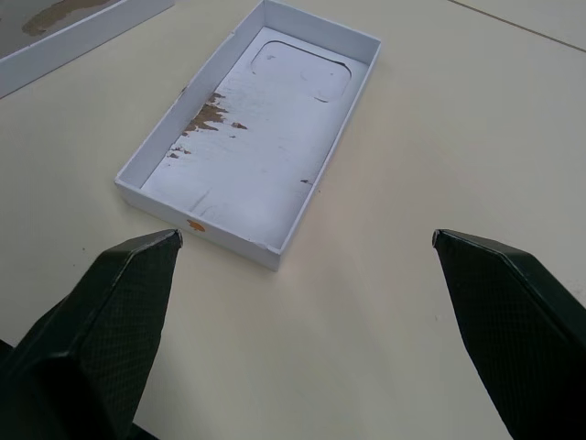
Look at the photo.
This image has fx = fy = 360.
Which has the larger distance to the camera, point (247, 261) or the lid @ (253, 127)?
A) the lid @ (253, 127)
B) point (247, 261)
A
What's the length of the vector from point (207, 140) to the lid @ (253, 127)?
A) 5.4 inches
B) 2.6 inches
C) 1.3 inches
C
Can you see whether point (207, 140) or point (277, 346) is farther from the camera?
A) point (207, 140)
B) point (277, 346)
A
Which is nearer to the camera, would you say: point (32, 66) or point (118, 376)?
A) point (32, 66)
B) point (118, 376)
B
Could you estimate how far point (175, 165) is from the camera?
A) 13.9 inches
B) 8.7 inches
B
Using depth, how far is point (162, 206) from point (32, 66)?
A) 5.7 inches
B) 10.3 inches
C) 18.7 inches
A
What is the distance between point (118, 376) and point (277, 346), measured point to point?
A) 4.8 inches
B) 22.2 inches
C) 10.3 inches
A
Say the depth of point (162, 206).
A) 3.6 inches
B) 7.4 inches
B
